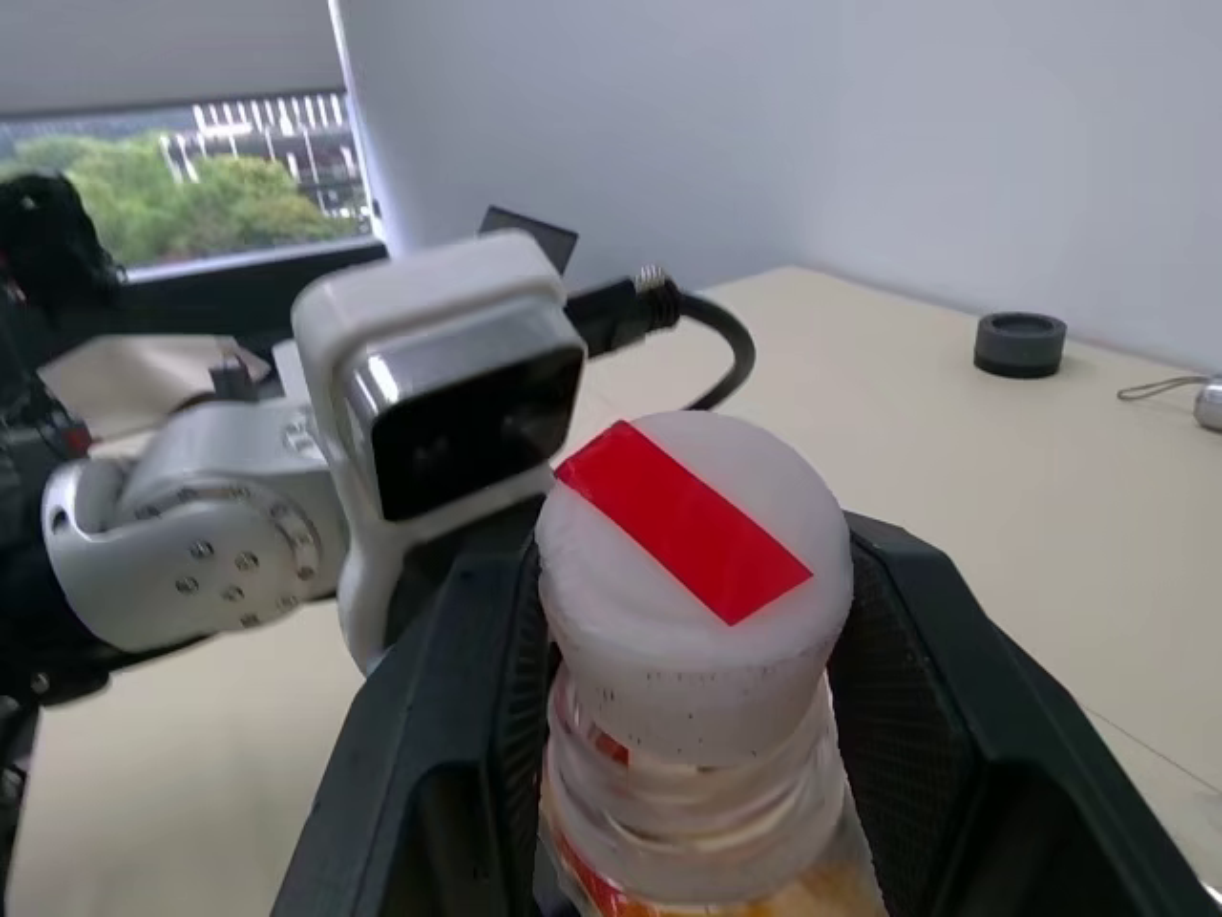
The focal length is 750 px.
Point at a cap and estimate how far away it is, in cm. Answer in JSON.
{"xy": [692, 554], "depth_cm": 7.7}
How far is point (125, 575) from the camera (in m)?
0.19
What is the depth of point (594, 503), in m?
0.08
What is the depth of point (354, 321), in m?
0.13
